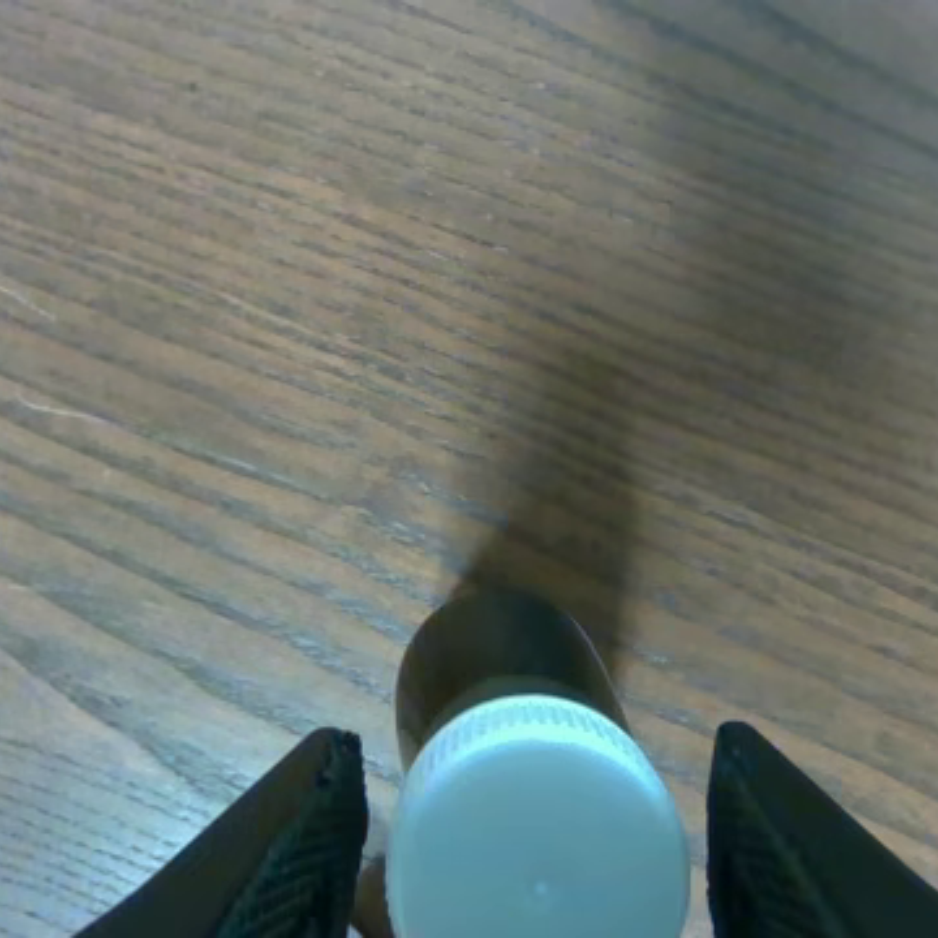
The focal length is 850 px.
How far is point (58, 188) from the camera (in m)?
0.201
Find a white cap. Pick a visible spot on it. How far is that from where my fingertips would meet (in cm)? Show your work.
Where the fingertips would meet: at (506, 769), depth ≈ 9.5 cm
White cap: at (540, 842), depth ≈ 7.8 cm
Forward = object depth − fingertip depth = 7.8 − 9.5 = -1.7 cm
Right of the fingertips ≈ 0.3 cm
Down from the fingertips ≈ 0.1 cm
Total distance = √(forward² + right² + down²) = √((-1.7)² + 0.3² + 0.1²) = 1.7 cm
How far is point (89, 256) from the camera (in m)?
0.199
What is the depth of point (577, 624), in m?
0.191
